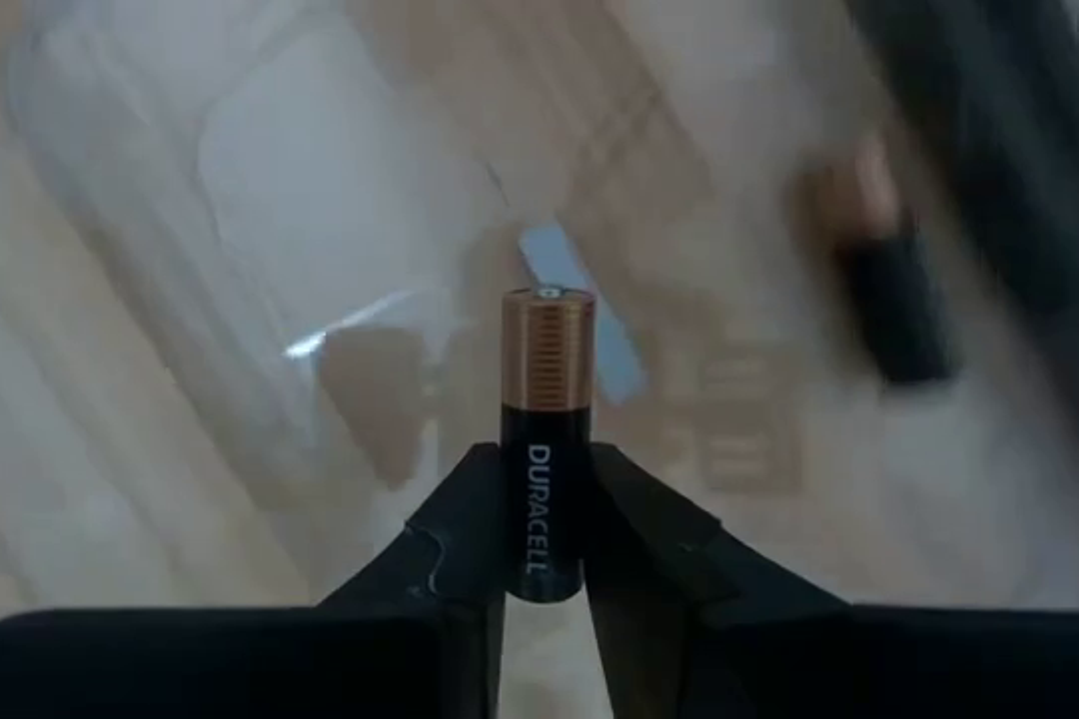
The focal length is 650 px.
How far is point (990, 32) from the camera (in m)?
0.111
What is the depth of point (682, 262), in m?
0.134
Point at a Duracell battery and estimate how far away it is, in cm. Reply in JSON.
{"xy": [546, 312], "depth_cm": 9.1}
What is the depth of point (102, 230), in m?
0.147
